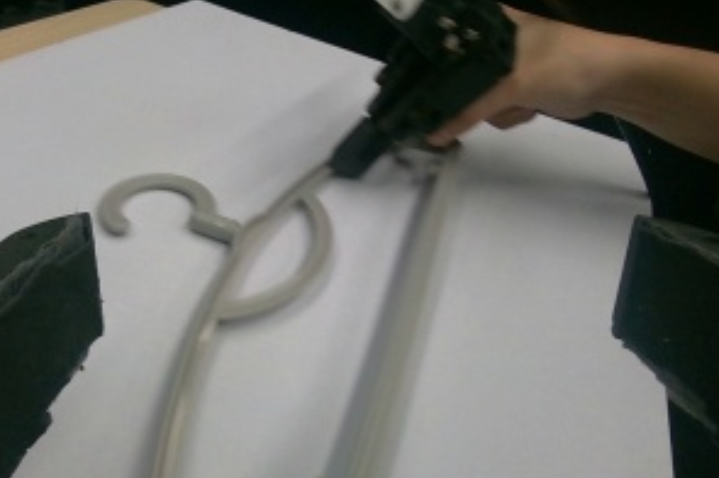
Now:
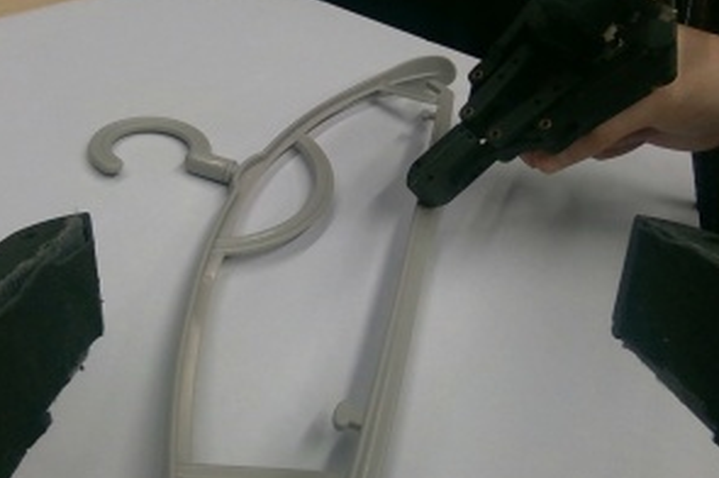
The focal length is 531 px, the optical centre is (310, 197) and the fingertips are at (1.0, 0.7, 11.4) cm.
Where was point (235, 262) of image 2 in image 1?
[229, 328]
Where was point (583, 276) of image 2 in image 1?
[565, 278]
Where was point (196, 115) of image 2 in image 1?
[199, 171]
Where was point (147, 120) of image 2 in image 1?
[154, 177]
